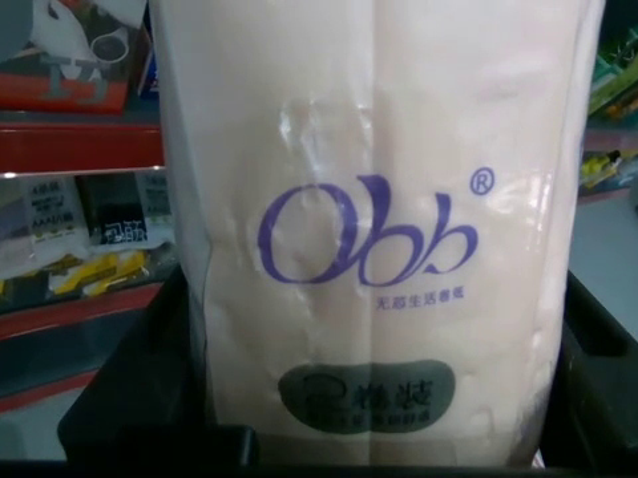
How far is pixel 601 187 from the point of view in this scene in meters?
1.595

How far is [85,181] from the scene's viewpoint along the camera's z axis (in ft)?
2.012

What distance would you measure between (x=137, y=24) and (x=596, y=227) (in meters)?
2.713

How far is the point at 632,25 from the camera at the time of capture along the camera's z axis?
24.91 inches

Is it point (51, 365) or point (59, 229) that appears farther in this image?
point (51, 365)

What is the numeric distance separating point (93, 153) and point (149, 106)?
0.052 metres

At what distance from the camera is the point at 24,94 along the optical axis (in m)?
0.262

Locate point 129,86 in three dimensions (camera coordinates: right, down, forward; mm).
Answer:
(-128, -103, 295)

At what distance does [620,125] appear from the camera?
36.50 inches

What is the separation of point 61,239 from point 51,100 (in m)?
0.360

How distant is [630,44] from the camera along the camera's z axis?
2.132 feet

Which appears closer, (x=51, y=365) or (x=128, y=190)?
(x=128, y=190)

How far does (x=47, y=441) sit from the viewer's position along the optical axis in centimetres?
91.5

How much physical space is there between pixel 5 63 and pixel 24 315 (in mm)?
467

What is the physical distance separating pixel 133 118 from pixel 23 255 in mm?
377

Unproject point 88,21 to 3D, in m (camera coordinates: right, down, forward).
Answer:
(-0.125, -0.117, 0.236)

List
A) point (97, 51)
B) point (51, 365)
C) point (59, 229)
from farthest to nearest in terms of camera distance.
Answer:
point (51, 365) > point (59, 229) > point (97, 51)

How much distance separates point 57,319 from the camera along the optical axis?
62.3 cm

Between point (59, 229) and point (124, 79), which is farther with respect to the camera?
point (59, 229)

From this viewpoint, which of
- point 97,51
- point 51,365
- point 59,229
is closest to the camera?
point 97,51

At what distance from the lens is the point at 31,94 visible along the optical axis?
264 mm

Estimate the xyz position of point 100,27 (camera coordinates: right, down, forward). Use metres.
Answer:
(-0.121, -0.117, 0.241)

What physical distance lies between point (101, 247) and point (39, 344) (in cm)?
46.7
